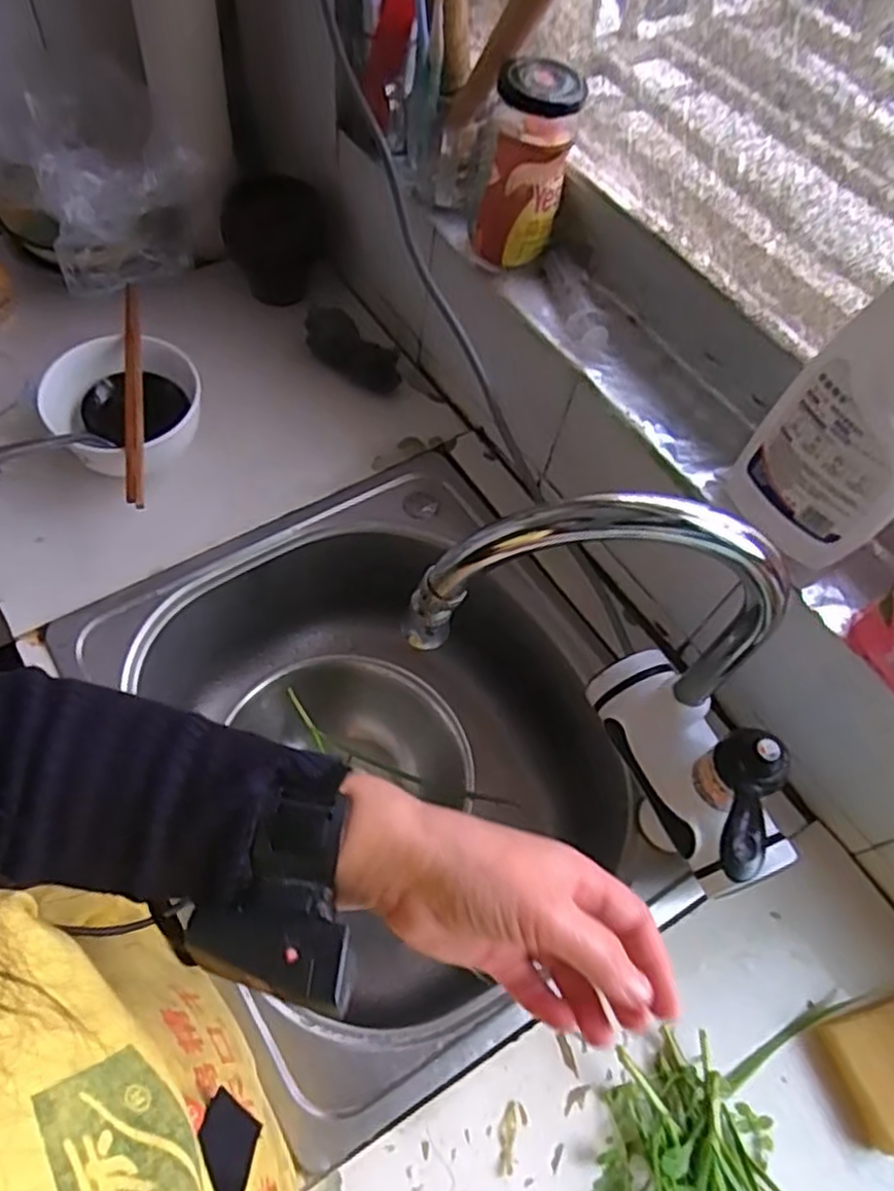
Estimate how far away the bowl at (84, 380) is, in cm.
68.2
